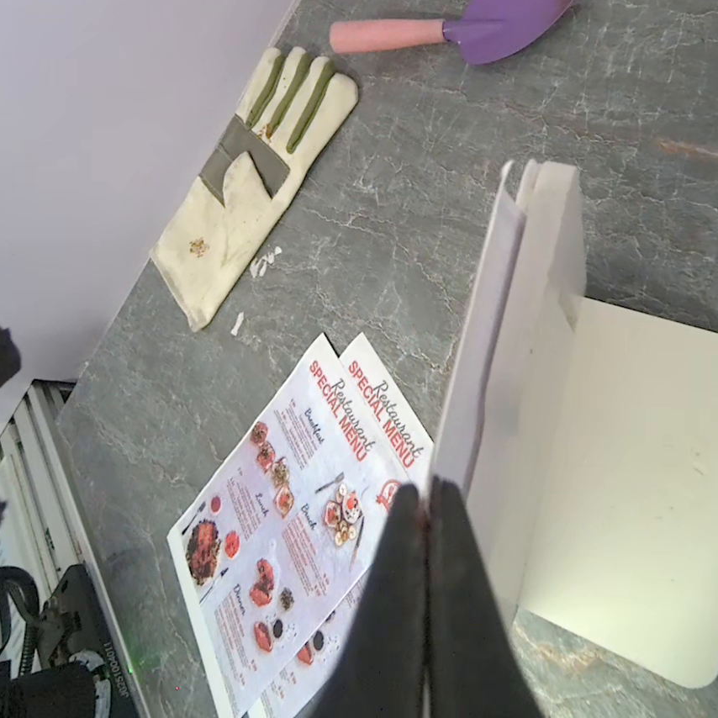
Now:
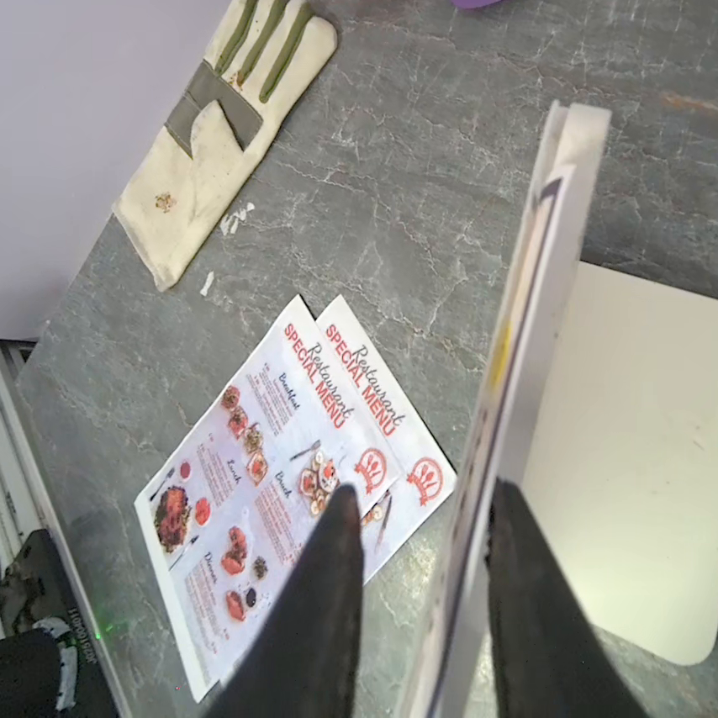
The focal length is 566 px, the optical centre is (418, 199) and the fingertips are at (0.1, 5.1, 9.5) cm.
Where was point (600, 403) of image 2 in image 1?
[606, 433]
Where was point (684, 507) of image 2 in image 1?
[688, 532]
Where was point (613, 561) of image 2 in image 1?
[621, 586]
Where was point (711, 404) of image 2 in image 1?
[710, 432]
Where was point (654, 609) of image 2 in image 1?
[662, 633]
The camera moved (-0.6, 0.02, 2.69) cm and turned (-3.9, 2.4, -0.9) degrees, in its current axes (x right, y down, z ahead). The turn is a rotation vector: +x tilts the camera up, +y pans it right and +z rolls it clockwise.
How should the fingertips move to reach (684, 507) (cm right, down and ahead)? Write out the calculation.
Same point in image 1: (688, 532)
Lens distortion: small
Without the rotation = (688, 532) rotated by (3.9, -2.4, 0.9) degrees = (646, 480)
Parallax in x = 646 − 684 = -38 px
Pixels from centre = 646 − 418 = 228 px
Depth = (focal length × move right − pixels from centre × move ahead) ÷ parallax = (566 × (-0.6) − 228 × 2.69) ÷ (-38) = (-339.6 − 613.32) ÷ (-38) = -952.92 ÷ (-38) = 25.1 cm
Right of the camera ≈ 11.8 cm
Down from the camera ≈ 12.7 cm
From the fingertips = (right, down, depth) − fingertips = (11.8, 12.7, 25.1) − (0.1, 5.1, 9.5) = (11.7, 7.6, 15.6) cm
Between the fingers? no
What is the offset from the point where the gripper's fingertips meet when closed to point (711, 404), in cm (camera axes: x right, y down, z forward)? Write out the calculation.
Same point in image 1: (710, 432)
Lens distortion: small
Without the rotation = (710, 432) rotated by (3.9, -2.4, 0.9) degrees = (671, 388)
Parallax in x = 671 − 711 = -40 px
Pixels from centre = 671 − 418 = 253 px
Depth = (focal length × move right − pixels from centre × move ahead) ÷ parallax = (566 × (-0.6) − 253 × 2.69) ÷ (-40) = (-339.6 − 680.57) ÷ (-40) = -1020.17 ÷ (-40) = 25.5 cm
Right of the camera ≈ 13.2 cm
Down from the camera ≈ 8.6 cm
From the fingertips = (right, down, depth) − fingertips = (13.2, 8.6, 25.5) − (0.1, 5.1, 9.5) = (13.1, 3.5, 16.0) cm
Between the fingers? no
